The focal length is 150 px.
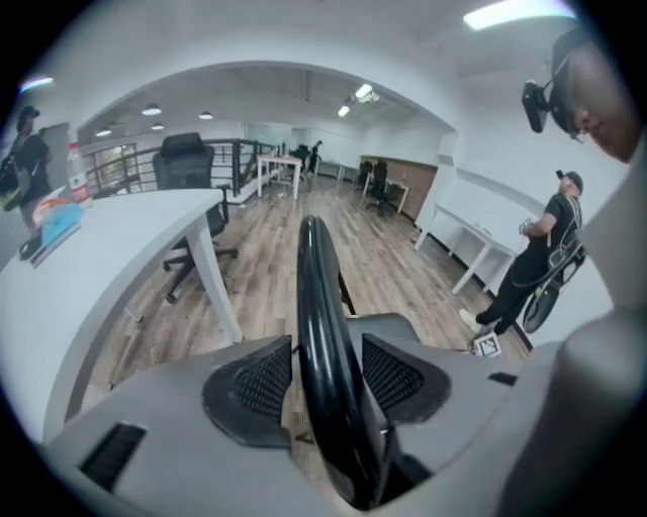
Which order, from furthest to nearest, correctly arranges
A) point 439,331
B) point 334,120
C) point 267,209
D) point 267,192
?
1. point 334,120
2. point 267,192
3. point 267,209
4. point 439,331

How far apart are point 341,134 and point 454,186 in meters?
5.056

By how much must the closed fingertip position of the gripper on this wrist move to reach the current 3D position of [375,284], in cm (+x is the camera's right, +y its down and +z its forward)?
(45.2, 16.3, 127.7)

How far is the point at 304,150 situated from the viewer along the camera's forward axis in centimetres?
423.3

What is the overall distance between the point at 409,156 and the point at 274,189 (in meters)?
3.695

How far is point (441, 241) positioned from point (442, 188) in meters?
1.085

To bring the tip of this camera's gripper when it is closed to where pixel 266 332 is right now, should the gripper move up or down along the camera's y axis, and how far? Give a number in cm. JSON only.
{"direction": "down", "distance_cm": 37.5}

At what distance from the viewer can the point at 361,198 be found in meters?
4.363

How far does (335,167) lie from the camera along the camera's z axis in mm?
6005

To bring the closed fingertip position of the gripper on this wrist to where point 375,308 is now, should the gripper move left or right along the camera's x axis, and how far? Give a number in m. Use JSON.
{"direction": "right", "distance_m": 0.380}

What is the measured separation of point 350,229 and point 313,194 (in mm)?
1899

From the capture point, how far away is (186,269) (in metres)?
0.915

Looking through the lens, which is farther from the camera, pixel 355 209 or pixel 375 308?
pixel 355 209

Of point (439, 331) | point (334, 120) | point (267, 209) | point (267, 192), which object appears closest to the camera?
point (439, 331)

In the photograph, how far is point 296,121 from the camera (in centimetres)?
473.7

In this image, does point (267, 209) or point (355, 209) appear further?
point (355, 209)

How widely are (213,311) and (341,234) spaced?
1.692 m

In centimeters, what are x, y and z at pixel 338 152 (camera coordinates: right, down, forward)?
(48.9, -453.7, 560.3)

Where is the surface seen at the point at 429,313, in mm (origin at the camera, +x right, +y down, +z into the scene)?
(929, 475, 1196)

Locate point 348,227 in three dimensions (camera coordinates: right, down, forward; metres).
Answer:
(0.337, -0.519, 2.317)

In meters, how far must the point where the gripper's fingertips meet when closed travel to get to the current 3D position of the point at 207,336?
1.010

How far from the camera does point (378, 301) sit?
1.220 metres

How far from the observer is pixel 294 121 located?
15.512ft

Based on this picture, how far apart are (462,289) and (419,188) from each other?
2761mm

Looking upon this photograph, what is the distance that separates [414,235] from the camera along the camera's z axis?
274.3cm

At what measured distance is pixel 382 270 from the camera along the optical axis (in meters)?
1.591

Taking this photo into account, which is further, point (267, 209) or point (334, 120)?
point (334, 120)
